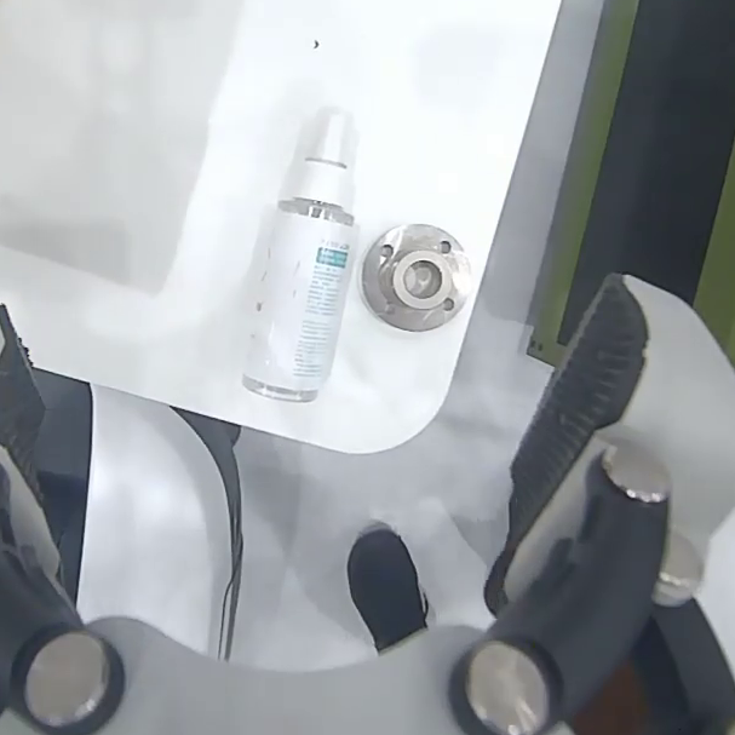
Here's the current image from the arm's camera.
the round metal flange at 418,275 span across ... 5.8 cm
